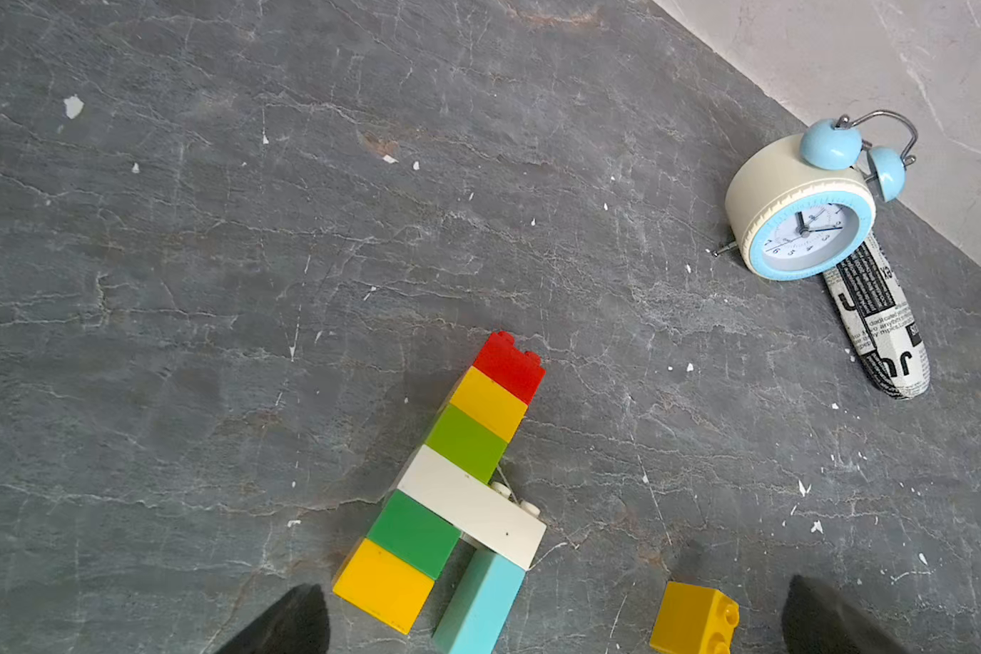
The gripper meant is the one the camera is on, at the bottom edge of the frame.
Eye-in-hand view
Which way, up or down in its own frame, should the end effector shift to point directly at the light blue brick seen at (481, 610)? Down
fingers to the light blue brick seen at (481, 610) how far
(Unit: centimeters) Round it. 11 cm
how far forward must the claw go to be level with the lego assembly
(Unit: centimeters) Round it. 9 cm
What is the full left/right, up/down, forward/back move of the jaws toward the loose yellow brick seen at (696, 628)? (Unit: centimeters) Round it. Right 7 cm, down 13 cm, forward 8 cm
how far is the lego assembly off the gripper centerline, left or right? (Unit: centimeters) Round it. Left 4 cm
